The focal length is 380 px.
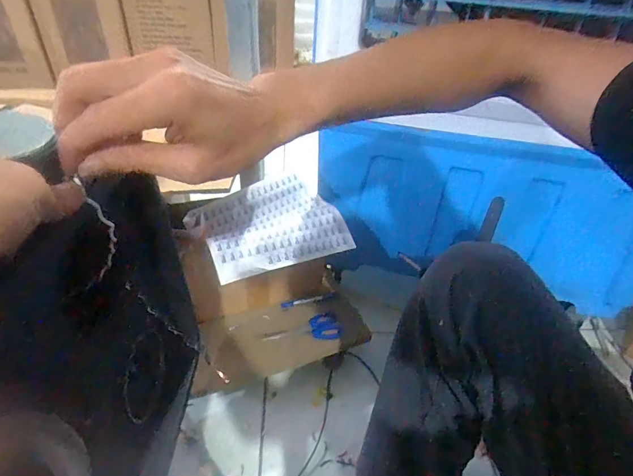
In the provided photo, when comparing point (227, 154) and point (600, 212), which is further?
point (600, 212)

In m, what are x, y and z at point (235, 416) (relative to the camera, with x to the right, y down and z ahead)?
(-0.149, 0.328, 0.701)

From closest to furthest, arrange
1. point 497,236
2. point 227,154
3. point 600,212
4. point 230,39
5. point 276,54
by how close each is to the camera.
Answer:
point 227,154, point 600,212, point 497,236, point 230,39, point 276,54

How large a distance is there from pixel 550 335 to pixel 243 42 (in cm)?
81.8

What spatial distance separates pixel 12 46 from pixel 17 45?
0.024m

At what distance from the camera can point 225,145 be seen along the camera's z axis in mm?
221

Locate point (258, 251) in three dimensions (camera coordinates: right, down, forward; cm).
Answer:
(-10.0, 2.3, 65.7)

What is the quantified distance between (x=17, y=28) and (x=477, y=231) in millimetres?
2313

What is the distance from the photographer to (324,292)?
0.837 metres

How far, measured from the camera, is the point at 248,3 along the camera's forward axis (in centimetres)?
71.1

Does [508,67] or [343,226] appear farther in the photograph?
[343,226]

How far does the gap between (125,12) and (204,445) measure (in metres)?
1.993

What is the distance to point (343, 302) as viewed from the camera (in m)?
0.828

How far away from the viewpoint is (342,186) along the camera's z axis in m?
0.761

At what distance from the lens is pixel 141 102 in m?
0.191

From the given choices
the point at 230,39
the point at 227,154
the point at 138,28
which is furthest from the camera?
the point at 138,28

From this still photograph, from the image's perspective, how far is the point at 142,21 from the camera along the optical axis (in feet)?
6.054

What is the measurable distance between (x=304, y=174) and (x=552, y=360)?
22.71 inches

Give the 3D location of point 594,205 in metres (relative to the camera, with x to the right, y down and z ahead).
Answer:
(0.488, -0.056, 0.654)

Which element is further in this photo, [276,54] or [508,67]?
[276,54]

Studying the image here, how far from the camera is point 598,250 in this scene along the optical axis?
0.709m

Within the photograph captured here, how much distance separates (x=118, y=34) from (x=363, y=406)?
213.6 centimetres

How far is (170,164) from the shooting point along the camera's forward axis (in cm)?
21.8
